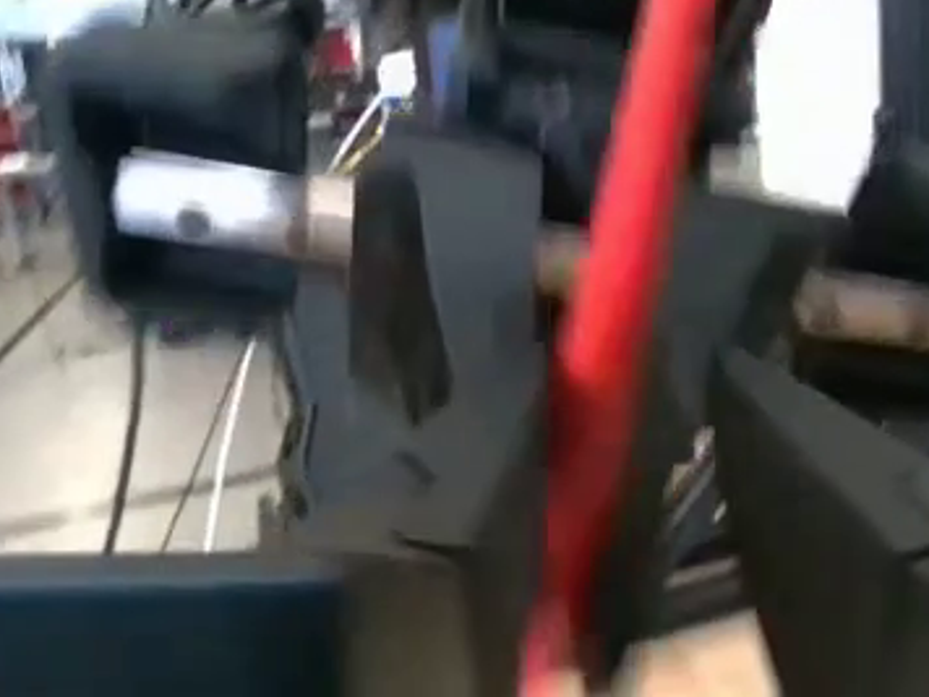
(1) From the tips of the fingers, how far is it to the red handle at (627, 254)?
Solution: My estimate: 20mm.
